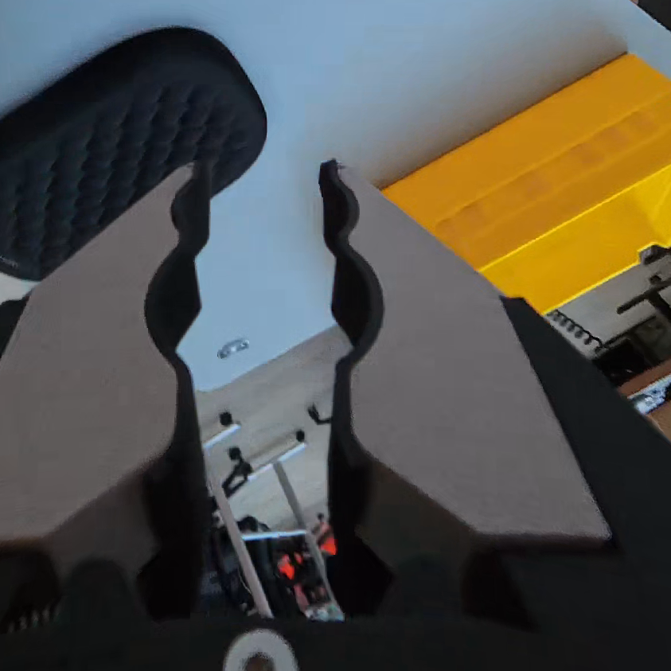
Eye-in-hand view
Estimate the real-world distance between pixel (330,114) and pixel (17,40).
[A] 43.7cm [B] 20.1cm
[B] 20.1cm
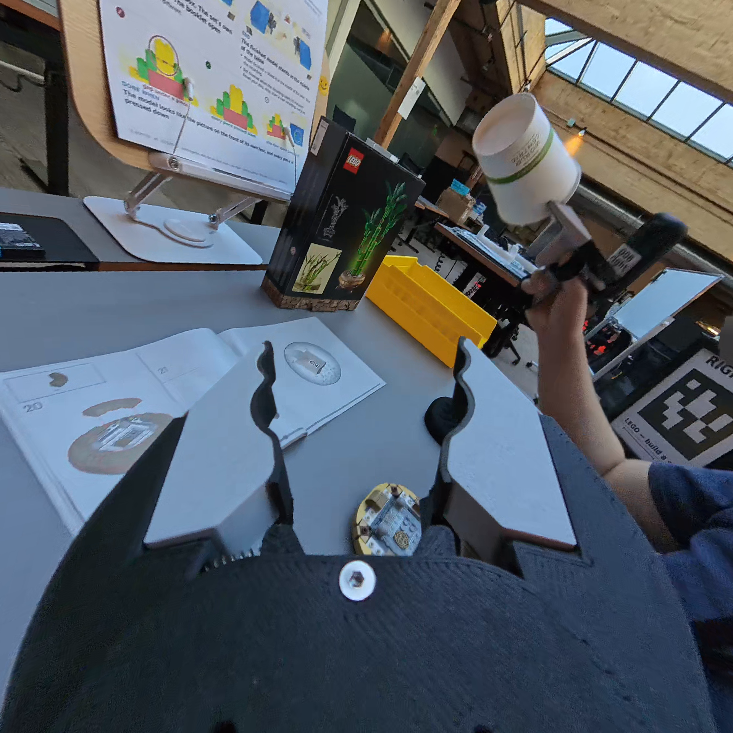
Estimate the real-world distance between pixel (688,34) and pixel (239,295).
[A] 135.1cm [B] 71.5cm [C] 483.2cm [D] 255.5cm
[C] 483.2cm
